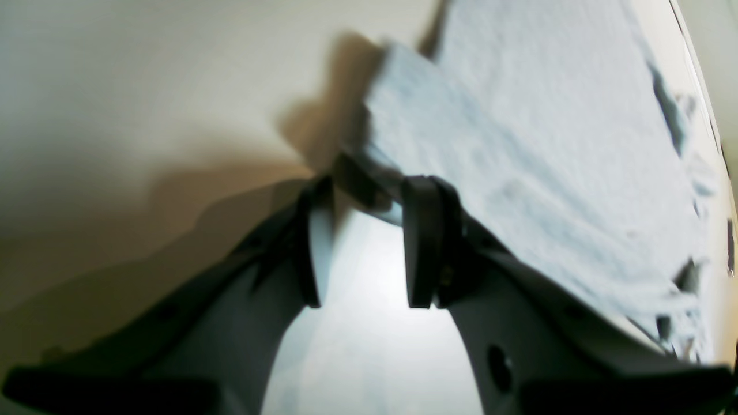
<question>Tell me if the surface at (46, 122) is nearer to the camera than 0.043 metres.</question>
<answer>no</answer>
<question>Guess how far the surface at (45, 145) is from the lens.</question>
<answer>7.8 centimetres</answer>
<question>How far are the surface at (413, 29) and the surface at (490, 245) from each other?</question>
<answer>11.8 centimetres</answer>
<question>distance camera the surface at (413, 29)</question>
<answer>15.0 centimetres</answer>
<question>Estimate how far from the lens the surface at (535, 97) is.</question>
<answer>21.0 centimetres</answer>
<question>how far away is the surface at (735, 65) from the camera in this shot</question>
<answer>59.7 centimetres</answer>
